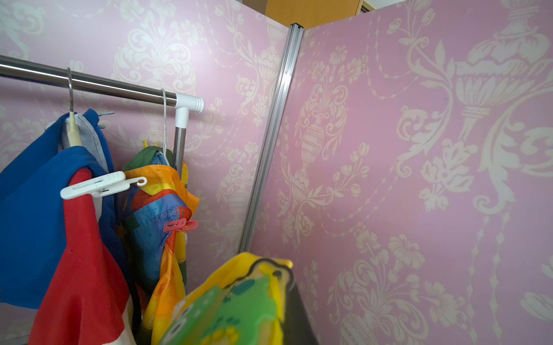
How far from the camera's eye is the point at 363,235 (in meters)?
0.361

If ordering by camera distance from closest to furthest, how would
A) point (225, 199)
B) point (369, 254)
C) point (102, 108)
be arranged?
1. point (369, 254)
2. point (102, 108)
3. point (225, 199)

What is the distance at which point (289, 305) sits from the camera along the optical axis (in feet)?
0.228

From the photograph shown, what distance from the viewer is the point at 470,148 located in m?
0.243

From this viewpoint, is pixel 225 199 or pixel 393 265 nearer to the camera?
pixel 393 265

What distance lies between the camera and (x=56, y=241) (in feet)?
0.718

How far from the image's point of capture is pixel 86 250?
0.209 meters

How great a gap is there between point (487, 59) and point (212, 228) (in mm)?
749

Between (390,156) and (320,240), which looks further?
(320,240)

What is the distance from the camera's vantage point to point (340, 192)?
0.412 meters

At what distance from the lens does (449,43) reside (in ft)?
0.887

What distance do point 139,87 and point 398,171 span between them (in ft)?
1.425

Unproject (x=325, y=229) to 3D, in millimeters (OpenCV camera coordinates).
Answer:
(110, 128, 443)

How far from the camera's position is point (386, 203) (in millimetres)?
328

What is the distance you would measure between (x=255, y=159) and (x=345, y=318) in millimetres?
476

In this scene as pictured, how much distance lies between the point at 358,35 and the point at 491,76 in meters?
0.247

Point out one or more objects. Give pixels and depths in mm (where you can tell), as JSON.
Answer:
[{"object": "white clothespin", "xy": [96, 186], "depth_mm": 231}, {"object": "red clothespin", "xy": [179, 226], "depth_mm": 291}, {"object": "yellow jacket", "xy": [239, 298]}]

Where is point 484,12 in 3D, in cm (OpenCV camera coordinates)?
(26.0, -18.4, 24.2)
